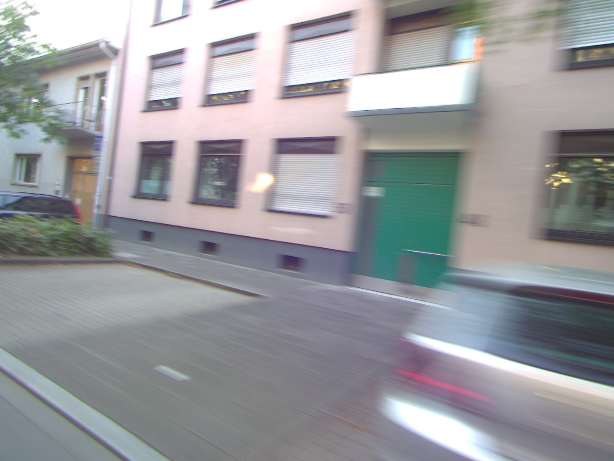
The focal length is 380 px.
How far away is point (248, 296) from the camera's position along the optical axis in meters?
7.67

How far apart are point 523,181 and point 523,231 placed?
2.95ft

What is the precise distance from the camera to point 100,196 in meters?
15.3

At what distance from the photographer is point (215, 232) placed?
38.4 ft

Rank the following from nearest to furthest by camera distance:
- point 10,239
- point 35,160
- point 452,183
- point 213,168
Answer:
point 452,183, point 10,239, point 213,168, point 35,160

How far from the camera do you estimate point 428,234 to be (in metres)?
8.30

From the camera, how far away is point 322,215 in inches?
373

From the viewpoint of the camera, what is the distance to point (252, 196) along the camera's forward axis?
10.9 m

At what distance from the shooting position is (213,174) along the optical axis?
13325mm

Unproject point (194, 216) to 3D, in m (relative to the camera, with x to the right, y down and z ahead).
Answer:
(-3.55, -0.41, 12.21)

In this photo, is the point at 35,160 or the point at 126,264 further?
the point at 35,160

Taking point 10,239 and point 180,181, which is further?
point 180,181

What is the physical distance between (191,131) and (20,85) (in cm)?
501

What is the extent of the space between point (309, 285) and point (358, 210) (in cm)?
215

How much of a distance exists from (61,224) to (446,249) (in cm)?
1011

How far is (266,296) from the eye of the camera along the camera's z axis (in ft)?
24.2

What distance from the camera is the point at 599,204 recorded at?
1081 cm

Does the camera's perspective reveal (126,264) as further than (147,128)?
No

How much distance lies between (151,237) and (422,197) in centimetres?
992

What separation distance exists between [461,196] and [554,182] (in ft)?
5.65

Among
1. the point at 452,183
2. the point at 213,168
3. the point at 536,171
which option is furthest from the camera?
the point at 213,168

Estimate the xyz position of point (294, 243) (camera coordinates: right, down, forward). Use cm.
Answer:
(-33, 32, 997)

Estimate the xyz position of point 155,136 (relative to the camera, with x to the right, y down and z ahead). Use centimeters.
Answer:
(-529, -315, 1362)
